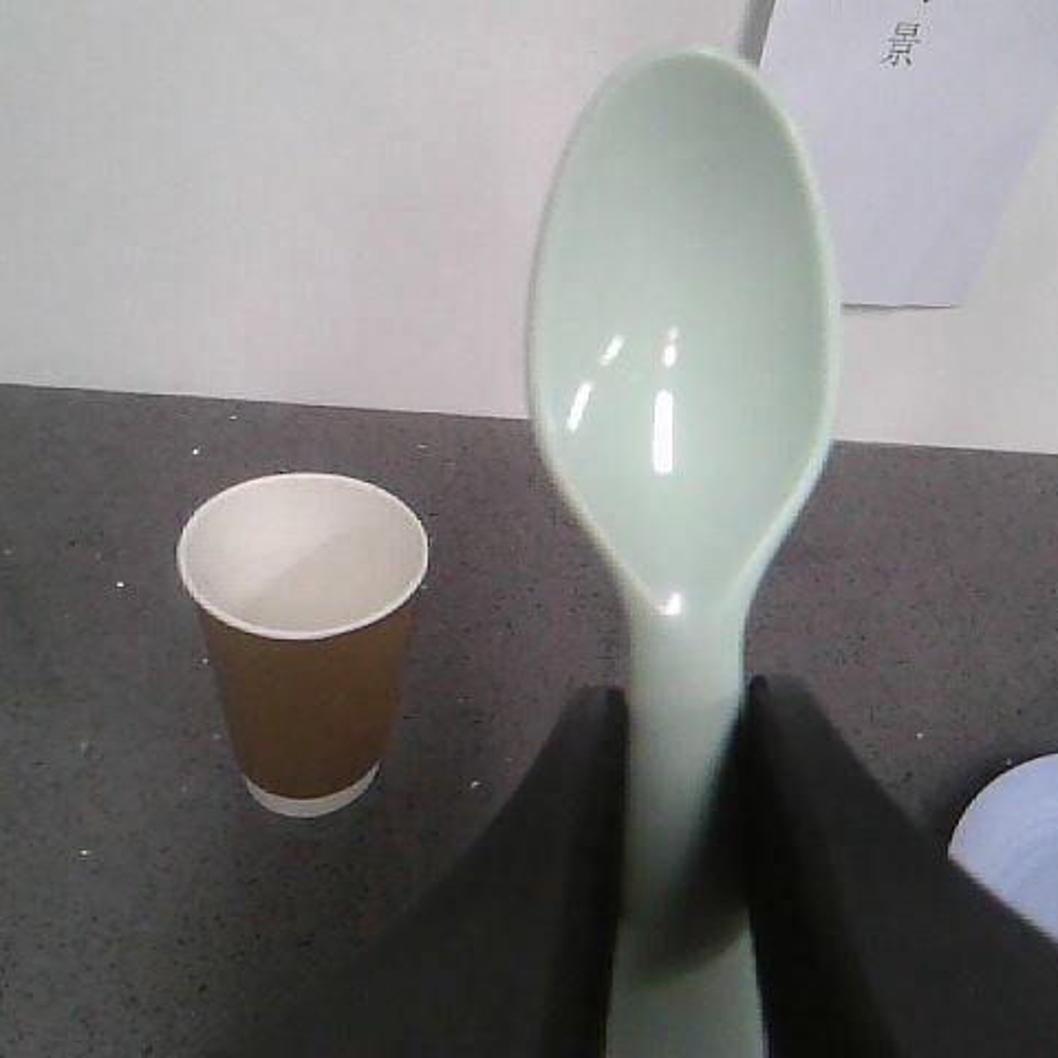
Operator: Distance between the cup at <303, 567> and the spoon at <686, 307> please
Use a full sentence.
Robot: The vector from the cup at <303, 567> to the spoon at <686, 307> has a length of 36.4 cm.
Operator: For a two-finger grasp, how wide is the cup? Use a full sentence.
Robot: The cup is roughly 7.6 cm across.
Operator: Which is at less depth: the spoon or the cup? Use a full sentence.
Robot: Measured from the camera, the closer of the spoon and the cup is the spoon.
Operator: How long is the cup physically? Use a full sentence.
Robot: Measured end to end, the cup is approximately 13.9 cm.
